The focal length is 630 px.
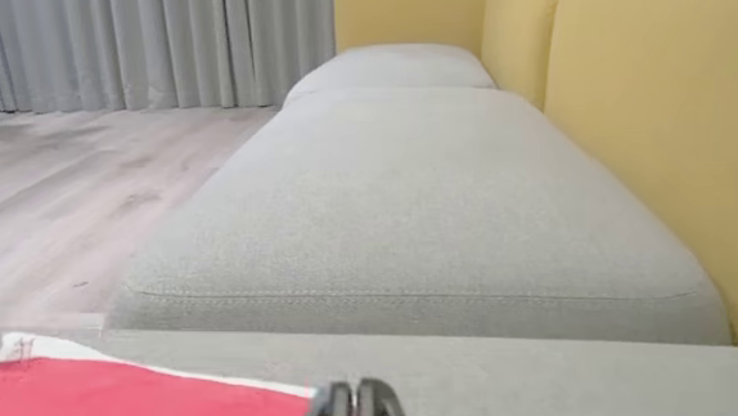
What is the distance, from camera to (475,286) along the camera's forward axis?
0.534 m

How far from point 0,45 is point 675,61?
3.886 m

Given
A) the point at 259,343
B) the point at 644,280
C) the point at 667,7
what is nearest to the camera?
the point at 259,343

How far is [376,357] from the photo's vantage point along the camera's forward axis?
0.341 meters

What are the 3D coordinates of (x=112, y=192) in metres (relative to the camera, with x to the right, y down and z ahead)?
(-0.840, -0.049, 2.113)

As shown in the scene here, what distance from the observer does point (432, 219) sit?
619 mm

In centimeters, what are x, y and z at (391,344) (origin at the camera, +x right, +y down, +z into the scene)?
(1.3, 7.8, 36.1)

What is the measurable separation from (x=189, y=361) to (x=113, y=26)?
3748mm

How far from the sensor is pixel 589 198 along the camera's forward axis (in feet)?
2.297

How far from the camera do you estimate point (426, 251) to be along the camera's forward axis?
0.567m

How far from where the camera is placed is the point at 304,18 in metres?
3.648

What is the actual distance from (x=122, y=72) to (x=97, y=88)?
18.3 cm

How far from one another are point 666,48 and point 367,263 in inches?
19.60

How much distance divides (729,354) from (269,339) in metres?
0.266

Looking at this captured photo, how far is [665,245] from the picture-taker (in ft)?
1.973

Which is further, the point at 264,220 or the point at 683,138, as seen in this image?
the point at 683,138

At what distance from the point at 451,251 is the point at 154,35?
3510 millimetres

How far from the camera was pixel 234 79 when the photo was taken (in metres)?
3.756

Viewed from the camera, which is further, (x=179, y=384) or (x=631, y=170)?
(x=631, y=170)

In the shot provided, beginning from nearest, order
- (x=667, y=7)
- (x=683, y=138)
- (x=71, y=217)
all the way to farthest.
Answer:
1. (x=683, y=138)
2. (x=667, y=7)
3. (x=71, y=217)

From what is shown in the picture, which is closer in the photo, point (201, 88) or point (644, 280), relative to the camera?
point (644, 280)

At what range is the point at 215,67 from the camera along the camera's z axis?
3732mm

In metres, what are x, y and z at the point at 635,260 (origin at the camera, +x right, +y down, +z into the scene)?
(0.232, 0.047, 0.564)
